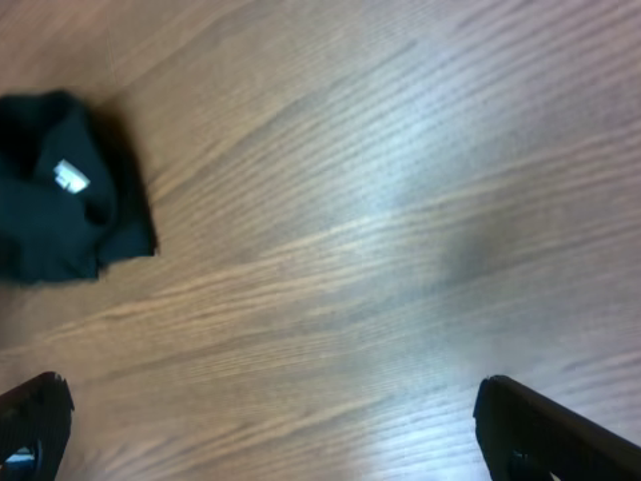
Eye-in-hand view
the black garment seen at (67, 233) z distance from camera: 0.452 metres
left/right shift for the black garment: 0.217 metres left
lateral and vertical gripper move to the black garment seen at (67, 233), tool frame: 0.217 metres left and 0.111 metres down
